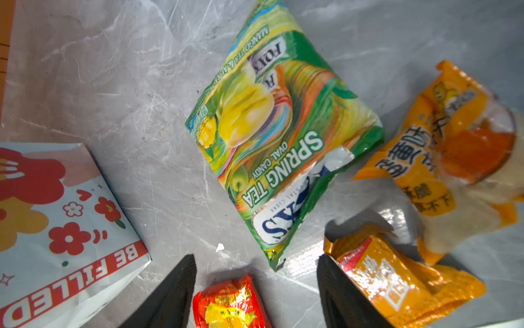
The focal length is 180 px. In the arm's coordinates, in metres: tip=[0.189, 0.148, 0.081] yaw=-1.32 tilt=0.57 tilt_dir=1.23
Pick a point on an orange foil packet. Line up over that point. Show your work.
Orange foil packet: at (397, 283)
Where the gripper would land: (280, 226)
Gap right in the image ≈ 0.070 m
Gap up in the image ≈ -0.021 m
Image right, in the arm's axes = (cos(yaw), sin(yaw)) = (cos(-1.32), sin(-1.32)) = (0.248, -0.969)
Image up, in the arm's axes = (-sin(yaw), cos(yaw)) = (0.969, 0.248)
Move = gap right × image right + gap up × image up = 0.070 × (0.248, -0.969) + (-0.021) × (0.969, 0.248) = (-0.003, -0.073) m
Target = tip + move = (0.189, 0.148) + (-0.003, -0.073) = (0.186, 0.075) m
Length of the move = √((-0.003)² + (-0.073)²) = 0.073 m
Lined up before the move (within 0.02 m)? 0.073 ≥ 0.02, so no
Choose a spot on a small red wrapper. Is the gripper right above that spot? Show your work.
Small red wrapper: at (229, 303)
Where the gripper would land: (280, 226)
Gap right in the image ≈ -0.050 m
Gap up in the image ≈ -0.087 m
Image right, in the arm's axes = (cos(yaw), sin(yaw)) = (cos(-1.32), sin(-1.32)) = (0.248, -0.969)
Image up, in the arm's axes = (-sin(yaw), cos(yaw)) = (0.969, 0.248)
Move = gap right × image right + gap up × image up = -0.050 × (0.248, -0.969) + (-0.087) × (0.969, 0.248) = (-0.097, 0.027) m
Target = tip + move = (0.189, 0.148) + (-0.097, 0.027) = (0.092, 0.175) m
Length of the move = √((-0.097)² + 0.027²) = 0.101 m
Lined up (within 0.02 m)? 0.101 ≥ 0.02, so no
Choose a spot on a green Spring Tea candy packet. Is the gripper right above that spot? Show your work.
Green Spring Tea candy packet: at (283, 136)
Where the gripper would land: (280, 226)
Gap right in the image ≈ 0.002 m
Gap up in the image ≈ 0.059 m
Image right, in the arm's axes = (cos(yaw), sin(yaw)) = (cos(-1.32), sin(-1.32)) = (0.248, -0.969)
Image up, in the arm's axes = (-sin(yaw), cos(yaw)) = (0.969, 0.248)
Move = gap right × image right + gap up × image up = 0.002 × (0.248, -0.969) + 0.059 × (0.969, 0.248) = (0.058, 0.013) m
Target = tip + move = (0.189, 0.148) + (0.058, 0.013) = (0.247, 0.161) m
Length of the move = √(0.058² + 0.013²) = 0.059 m
Lined up (within 0.02 m)? 0.059 ≥ 0.02, so no
